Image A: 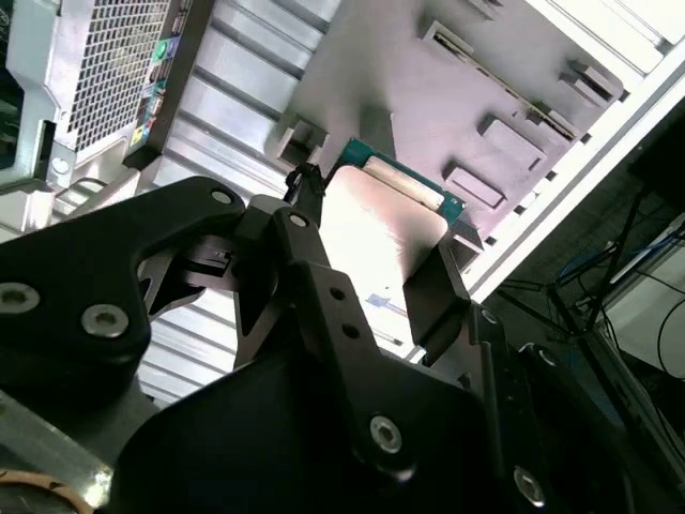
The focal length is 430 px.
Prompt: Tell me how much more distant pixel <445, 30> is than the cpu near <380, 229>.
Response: Pixel <445, 30> is 14.4 cm farther back.

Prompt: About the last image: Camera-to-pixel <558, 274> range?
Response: Roughly 140.2 cm from the viewpoint.

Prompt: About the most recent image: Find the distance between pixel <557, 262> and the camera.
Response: Its depth is about 137.8 cm.

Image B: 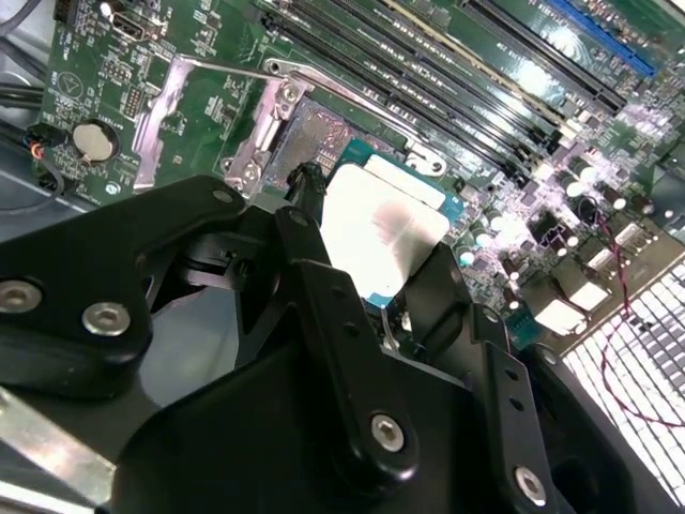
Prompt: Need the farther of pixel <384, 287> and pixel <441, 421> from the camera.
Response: Pixel <384, 287>.

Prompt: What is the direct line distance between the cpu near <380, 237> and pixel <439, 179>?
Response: Around 9.5 cm, point to point.

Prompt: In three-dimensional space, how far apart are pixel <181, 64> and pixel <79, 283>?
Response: Somewhere around 11.0 cm.

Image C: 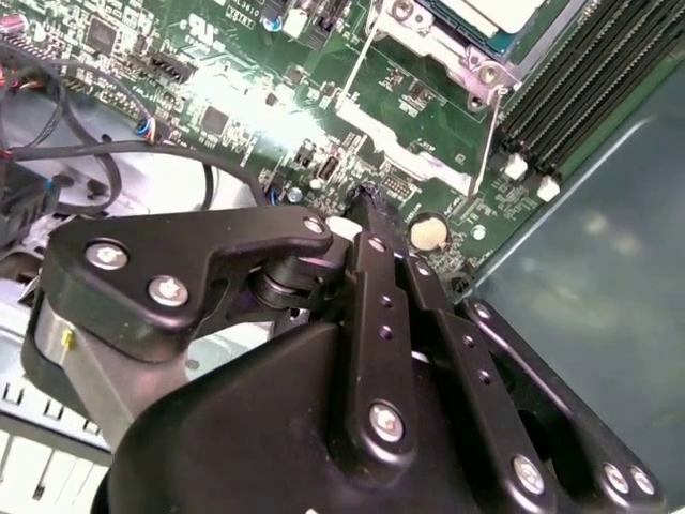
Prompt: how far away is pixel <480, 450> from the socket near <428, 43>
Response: Roughly 16.6 cm.

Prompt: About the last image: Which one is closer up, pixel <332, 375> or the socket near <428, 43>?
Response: Pixel <332, 375>.

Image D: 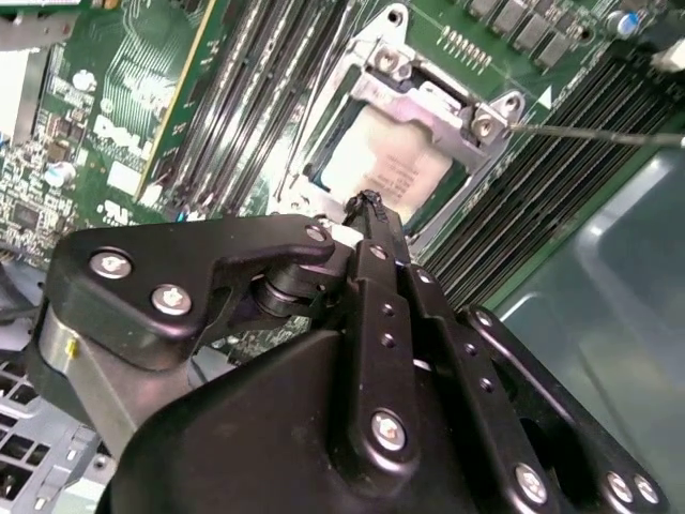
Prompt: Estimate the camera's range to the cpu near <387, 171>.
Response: I'd say 17.6 cm.

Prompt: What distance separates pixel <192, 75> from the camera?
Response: It's roughly 14.2 cm from the lens.

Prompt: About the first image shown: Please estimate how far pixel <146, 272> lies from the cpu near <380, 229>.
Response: Roughly 8.1 cm.

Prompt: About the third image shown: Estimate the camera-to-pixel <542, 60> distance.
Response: 18.5 cm or so.

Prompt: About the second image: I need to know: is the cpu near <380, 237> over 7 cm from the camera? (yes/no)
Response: yes

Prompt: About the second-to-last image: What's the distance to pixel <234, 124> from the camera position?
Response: Looks like 20.9 cm.

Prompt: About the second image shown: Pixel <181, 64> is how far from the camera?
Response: Approximately 14.7 cm.

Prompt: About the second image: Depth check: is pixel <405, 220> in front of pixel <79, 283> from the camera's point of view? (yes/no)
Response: no

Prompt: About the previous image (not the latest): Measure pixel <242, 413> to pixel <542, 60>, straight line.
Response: About 19.3 cm apart.

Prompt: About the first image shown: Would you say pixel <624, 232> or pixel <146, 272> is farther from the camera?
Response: The farther one is pixel <624, 232>.

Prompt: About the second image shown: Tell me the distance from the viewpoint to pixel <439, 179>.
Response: 22.5 cm.

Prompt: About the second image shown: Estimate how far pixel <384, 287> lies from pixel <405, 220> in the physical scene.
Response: Just about 2.9 cm.

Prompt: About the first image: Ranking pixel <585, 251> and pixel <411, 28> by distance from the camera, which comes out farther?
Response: It's pixel <585, 251>.

